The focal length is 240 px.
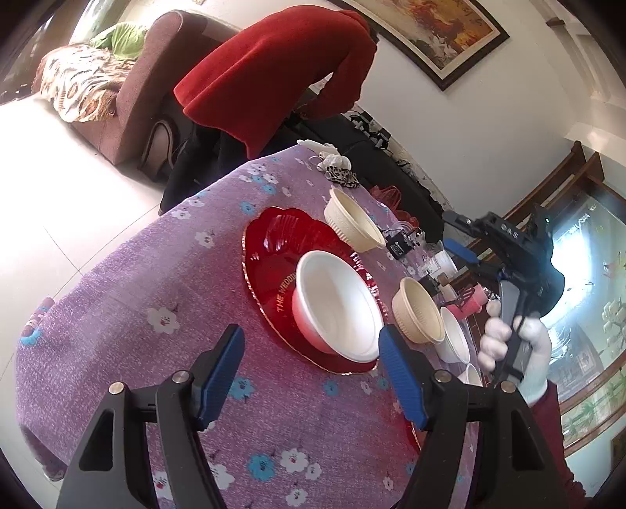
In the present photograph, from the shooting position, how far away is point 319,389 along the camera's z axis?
212mm

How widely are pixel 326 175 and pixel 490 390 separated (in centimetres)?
62.5

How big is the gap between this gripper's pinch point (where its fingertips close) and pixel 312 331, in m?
0.077

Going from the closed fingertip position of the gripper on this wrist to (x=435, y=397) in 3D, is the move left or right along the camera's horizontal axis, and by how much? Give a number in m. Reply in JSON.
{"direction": "right", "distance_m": 0.043}

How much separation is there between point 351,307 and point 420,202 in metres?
1.582

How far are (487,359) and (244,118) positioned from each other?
0.877 m

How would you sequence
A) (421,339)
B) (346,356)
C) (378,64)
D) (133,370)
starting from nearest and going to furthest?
1. (133,370)
2. (346,356)
3. (421,339)
4. (378,64)

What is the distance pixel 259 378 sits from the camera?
0.182m

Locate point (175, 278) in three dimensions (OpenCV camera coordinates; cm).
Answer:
(-11.3, 1.3, 17.6)

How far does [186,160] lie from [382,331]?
3.609 ft

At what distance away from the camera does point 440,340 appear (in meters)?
0.387

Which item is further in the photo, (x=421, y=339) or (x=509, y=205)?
(x=509, y=205)

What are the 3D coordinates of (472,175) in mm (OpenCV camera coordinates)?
(1341, -743, 1594)

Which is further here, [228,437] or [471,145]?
[471,145]

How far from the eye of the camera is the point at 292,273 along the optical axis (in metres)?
0.294

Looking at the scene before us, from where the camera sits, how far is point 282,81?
638 mm

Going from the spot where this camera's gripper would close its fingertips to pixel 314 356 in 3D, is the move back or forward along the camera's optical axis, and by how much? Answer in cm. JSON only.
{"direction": "forward", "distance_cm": 5.7}

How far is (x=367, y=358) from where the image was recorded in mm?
220

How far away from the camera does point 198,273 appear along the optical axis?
0.643 feet

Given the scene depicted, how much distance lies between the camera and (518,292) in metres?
0.194

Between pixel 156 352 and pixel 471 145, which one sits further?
pixel 471 145

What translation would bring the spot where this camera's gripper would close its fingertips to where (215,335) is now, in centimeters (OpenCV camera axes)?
(-7.9, 2.4, 4.9)

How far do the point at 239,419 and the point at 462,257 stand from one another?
1.060 ft

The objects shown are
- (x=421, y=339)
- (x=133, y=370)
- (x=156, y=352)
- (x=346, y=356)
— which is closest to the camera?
(x=133, y=370)

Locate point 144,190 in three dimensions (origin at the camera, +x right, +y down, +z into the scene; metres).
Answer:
(-0.934, -0.407, 1.060)

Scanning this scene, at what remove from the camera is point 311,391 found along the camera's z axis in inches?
8.02

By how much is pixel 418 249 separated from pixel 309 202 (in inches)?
21.92
